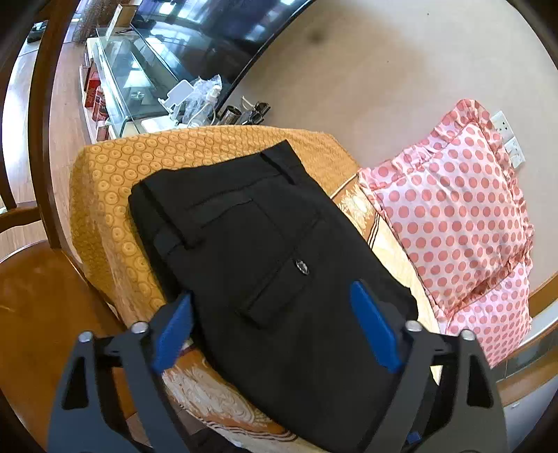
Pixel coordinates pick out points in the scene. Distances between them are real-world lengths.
Euclidean distance the point at x=261, y=229 to the point at x=127, y=123 = 62.1 centimeters.
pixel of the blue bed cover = No blue bed cover visible.
depth of the point at x=176, y=151 = 16.5 centimeters.
orange blanket pixel = x=115, y=195
